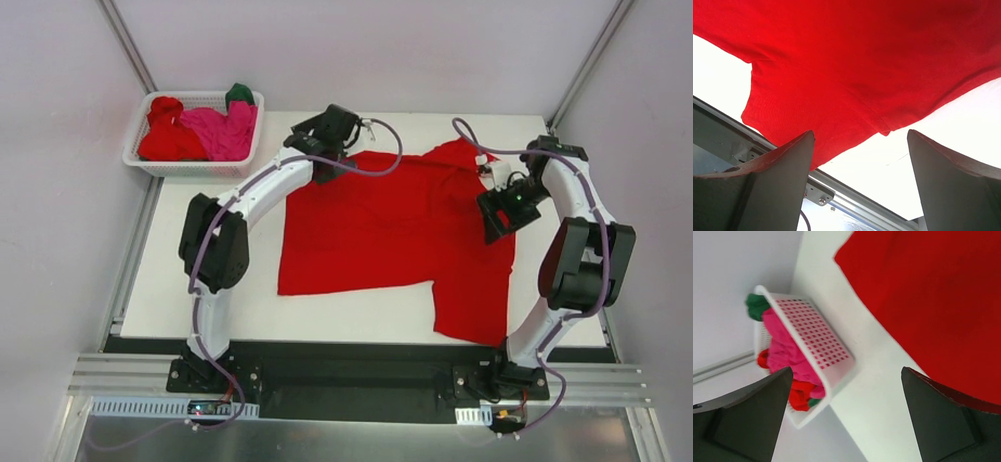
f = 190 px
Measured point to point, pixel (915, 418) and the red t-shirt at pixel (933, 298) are 17 cm apart.
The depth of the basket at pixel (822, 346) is 35 cm.
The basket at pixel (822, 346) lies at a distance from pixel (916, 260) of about 21 cm.
